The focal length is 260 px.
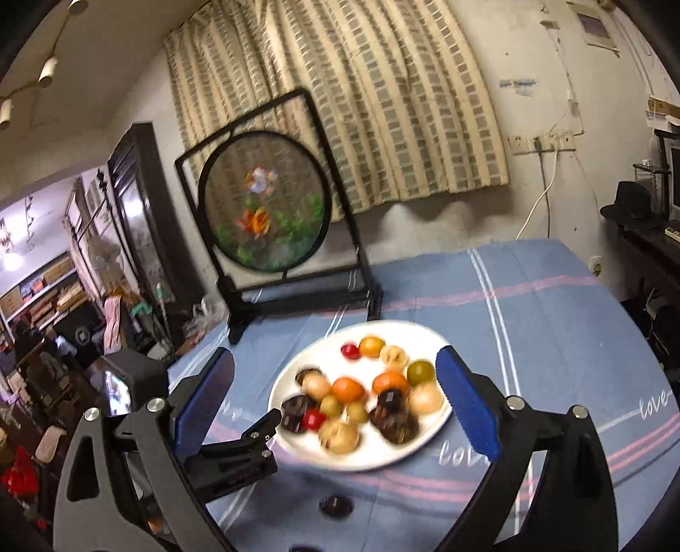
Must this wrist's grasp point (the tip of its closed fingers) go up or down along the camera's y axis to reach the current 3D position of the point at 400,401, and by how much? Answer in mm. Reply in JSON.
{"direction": "down", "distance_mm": 97}

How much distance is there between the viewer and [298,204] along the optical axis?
1.550 ft

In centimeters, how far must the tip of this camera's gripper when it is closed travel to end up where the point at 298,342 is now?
38.8

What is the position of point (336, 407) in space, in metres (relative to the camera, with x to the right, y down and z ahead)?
(-0.001, 0.164, 0.300)

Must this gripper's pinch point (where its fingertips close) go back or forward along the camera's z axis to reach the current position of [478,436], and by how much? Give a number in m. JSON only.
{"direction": "back", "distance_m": 0.062}

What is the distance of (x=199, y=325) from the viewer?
4.254ft

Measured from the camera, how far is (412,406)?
0.26 m

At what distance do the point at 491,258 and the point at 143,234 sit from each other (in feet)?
6.19

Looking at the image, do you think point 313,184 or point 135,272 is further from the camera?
point 135,272

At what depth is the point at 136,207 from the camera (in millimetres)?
1328

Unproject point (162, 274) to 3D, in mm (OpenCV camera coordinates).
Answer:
(-1157, -19, 1459)

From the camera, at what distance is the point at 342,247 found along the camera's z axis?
1.15m

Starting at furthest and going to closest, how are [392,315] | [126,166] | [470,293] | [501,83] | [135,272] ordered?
1. [135,272]
2. [126,166]
3. [501,83]
4. [392,315]
5. [470,293]

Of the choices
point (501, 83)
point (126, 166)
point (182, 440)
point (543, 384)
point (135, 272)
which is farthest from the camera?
point (135, 272)

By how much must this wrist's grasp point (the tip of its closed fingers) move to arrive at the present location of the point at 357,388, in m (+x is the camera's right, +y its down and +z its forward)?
(0.025, 0.101, 0.175)

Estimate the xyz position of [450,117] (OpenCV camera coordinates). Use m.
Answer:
(0.385, -0.541, 0.702)

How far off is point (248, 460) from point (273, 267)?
43.3 cm

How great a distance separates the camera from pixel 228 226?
1.722 feet

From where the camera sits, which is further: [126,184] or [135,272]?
[135,272]

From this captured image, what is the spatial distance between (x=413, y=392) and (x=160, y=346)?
8.417 ft

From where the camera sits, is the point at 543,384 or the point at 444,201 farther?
the point at 444,201

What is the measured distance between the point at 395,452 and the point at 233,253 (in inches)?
19.61

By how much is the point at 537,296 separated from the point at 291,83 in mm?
1047

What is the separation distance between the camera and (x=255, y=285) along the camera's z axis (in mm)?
580

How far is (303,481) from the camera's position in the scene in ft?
0.76

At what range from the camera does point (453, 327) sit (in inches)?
14.89

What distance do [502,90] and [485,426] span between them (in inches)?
46.26
